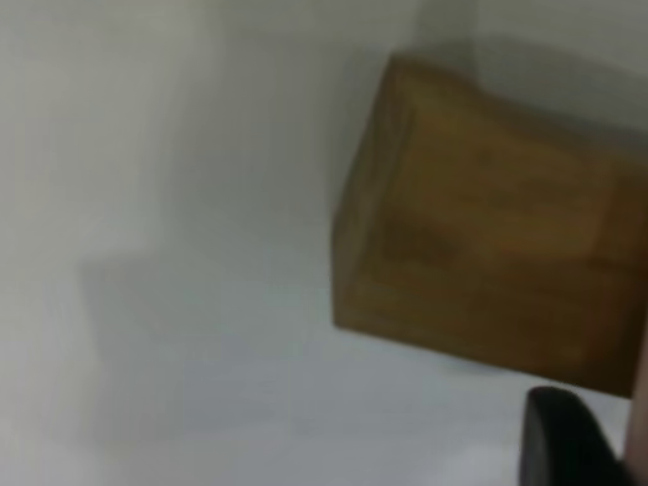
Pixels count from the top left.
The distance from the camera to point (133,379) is 15.5 centimeters.
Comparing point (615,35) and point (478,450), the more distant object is point (478,450).
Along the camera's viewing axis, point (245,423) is 16.0 centimeters out.
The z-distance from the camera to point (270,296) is 14.7 centimeters.
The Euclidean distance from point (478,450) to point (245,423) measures 5.2 centimeters.
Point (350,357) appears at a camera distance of 15.5 centimeters.
